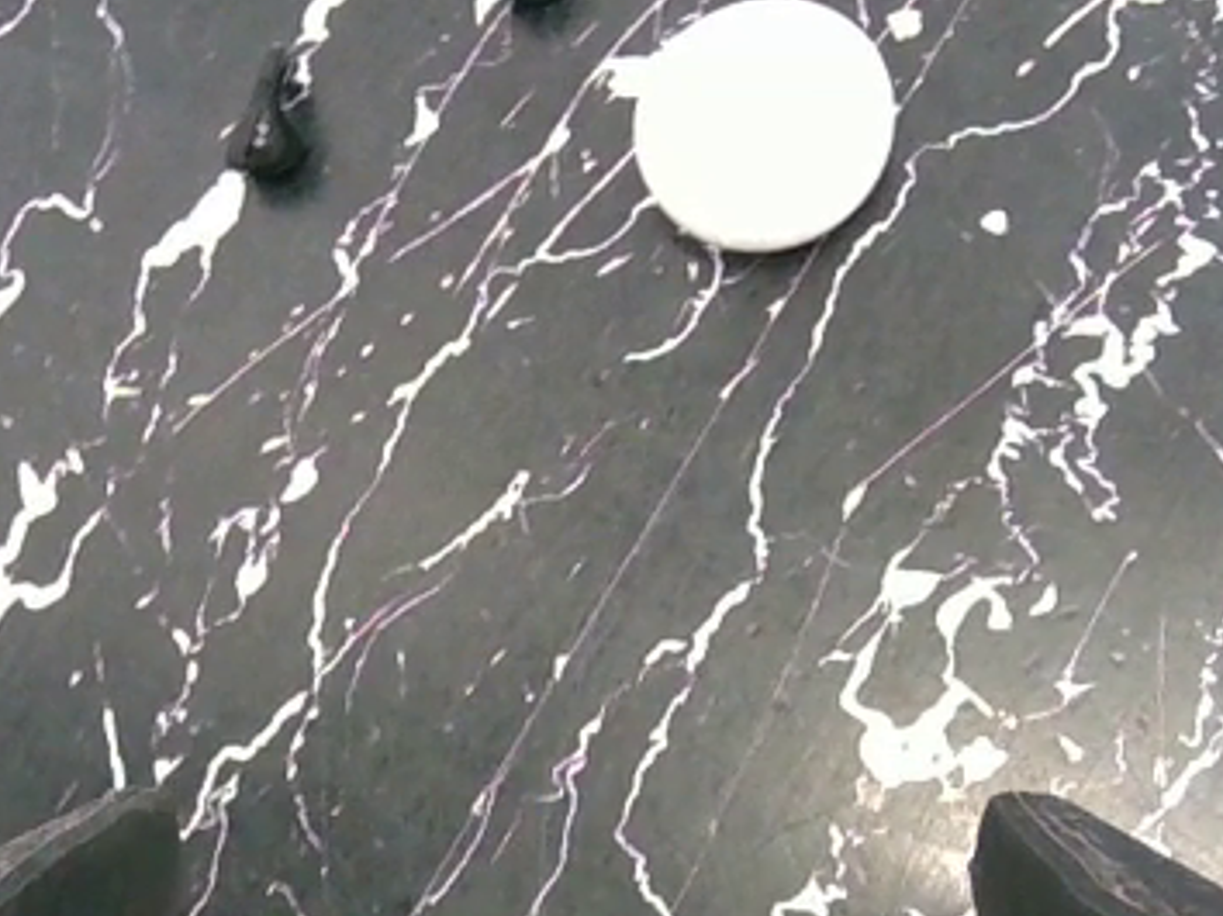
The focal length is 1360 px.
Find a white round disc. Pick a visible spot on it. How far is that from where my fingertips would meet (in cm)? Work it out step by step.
Where the fingertips would meet: at (574, 816), depth ≈ 14.9 cm
White round disc: at (765, 112), depth ≈ 25.7 cm
Ahead = object depth − fingertip depth = 25.7 − 14.9 = 10.8 cm
Right of the fingertips ≈ 3.0 cm
Down from the fingertips ≈ -12.1 cm
Straight-line distance = √(ahead² + right² + down²) = √(10.8² + 3.0² + (-12.1)²) = 16.5 cm
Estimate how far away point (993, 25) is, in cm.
26.9
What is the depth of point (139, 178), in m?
0.305
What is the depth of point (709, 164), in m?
0.260
